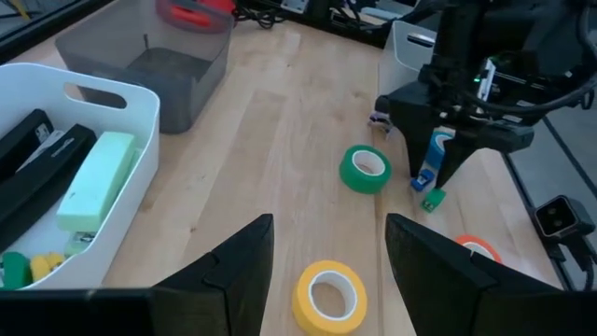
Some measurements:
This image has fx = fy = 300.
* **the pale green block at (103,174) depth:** 0.249 m
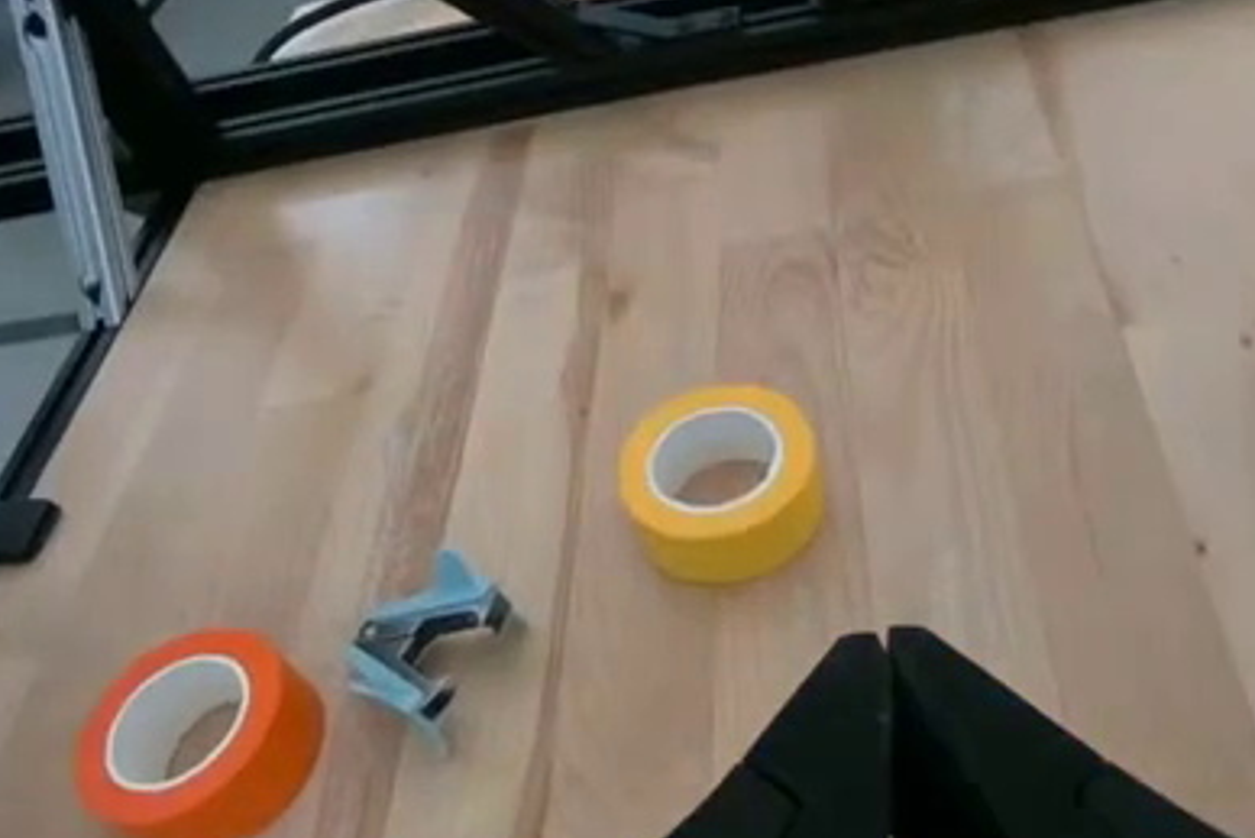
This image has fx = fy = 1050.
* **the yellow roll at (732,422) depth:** 0.335 m
